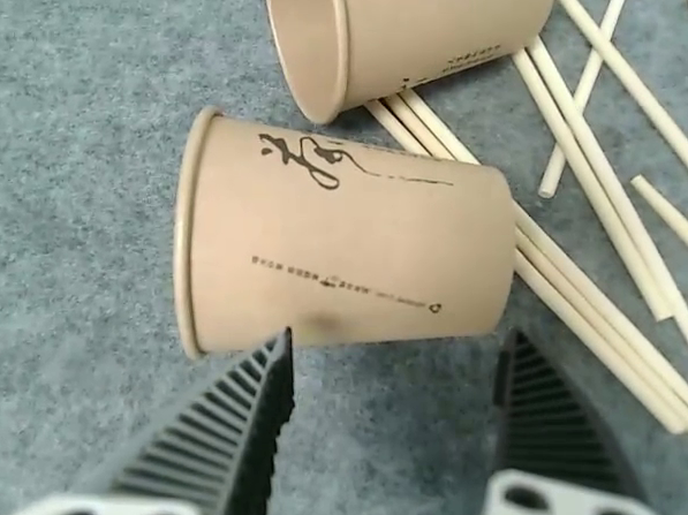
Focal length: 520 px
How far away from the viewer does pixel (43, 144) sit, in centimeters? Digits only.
21.4

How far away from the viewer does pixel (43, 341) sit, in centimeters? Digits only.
19.0

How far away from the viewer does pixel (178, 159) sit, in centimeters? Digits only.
20.9

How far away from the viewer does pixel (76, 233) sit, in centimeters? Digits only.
20.2

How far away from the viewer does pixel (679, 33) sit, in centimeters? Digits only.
21.5

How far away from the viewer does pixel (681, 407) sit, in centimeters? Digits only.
17.0

